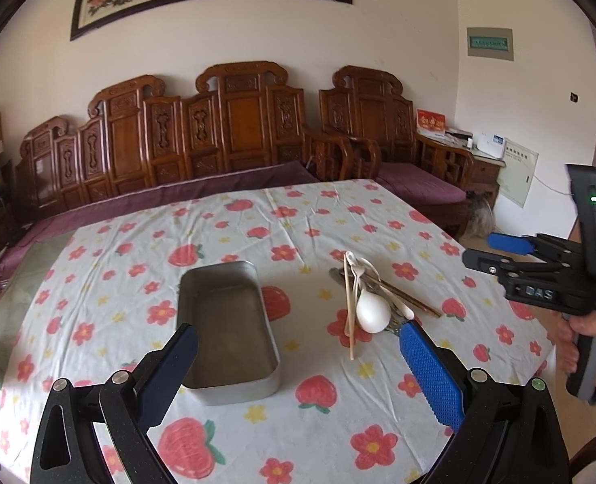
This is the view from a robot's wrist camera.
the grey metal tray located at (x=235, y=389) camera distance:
22.1 cm
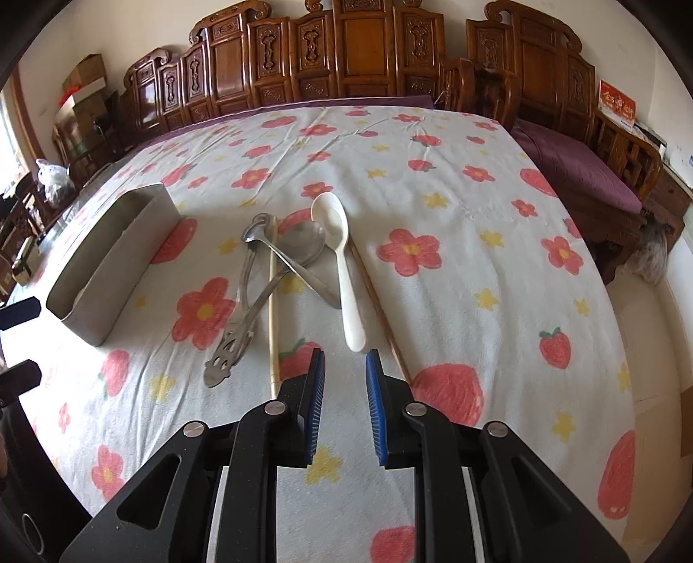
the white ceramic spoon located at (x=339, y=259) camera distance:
21.4 cm
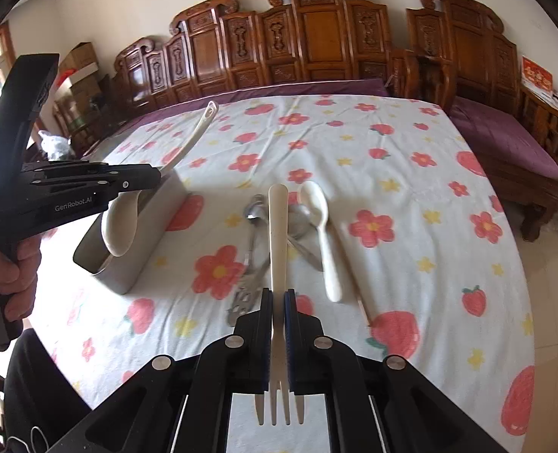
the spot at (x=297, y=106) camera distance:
53.0 cm
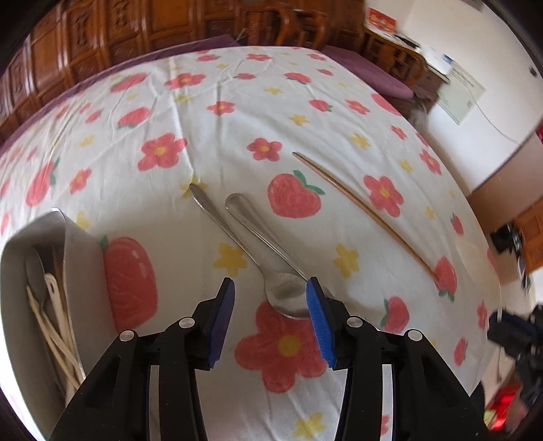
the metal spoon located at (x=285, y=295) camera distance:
14.4 cm
